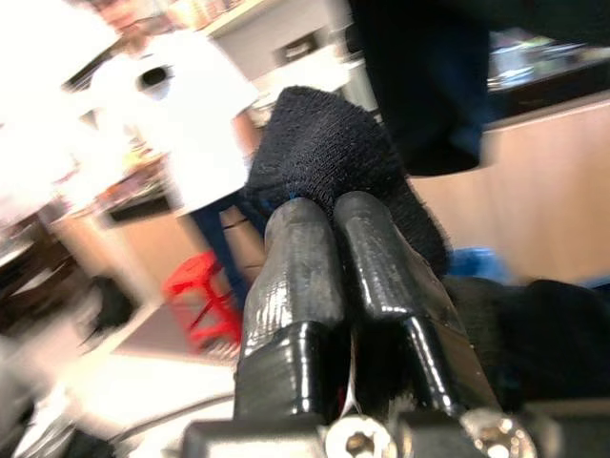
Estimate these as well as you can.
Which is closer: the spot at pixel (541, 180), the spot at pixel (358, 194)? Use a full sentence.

Checking the spot at pixel (541, 180) against the spot at pixel (358, 194), the one with less depth is the spot at pixel (358, 194).

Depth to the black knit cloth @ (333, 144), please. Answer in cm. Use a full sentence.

The estimated depth of the black knit cloth @ (333, 144) from the camera is 9.9 centimeters.

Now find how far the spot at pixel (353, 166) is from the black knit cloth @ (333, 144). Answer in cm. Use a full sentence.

Measured point to point, the black knit cloth @ (333, 144) and the spot at pixel (353, 166) are 0.8 centimeters apart.

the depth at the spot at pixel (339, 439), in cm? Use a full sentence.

From where the picture was taken, the spot at pixel (339, 439) is about 6.1 centimeters away.

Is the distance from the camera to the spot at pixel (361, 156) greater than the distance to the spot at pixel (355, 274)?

yes

